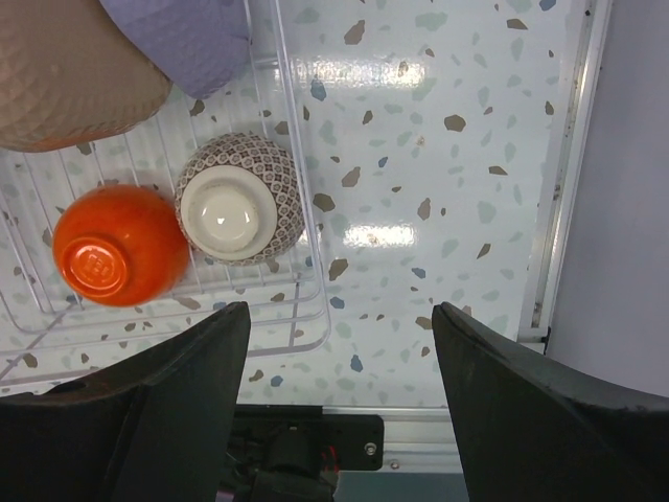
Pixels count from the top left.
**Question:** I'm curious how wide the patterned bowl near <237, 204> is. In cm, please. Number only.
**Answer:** 9.5

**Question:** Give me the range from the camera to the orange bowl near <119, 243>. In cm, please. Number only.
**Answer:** 31.7

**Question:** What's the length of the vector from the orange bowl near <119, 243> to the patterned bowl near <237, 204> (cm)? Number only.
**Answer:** 10.2

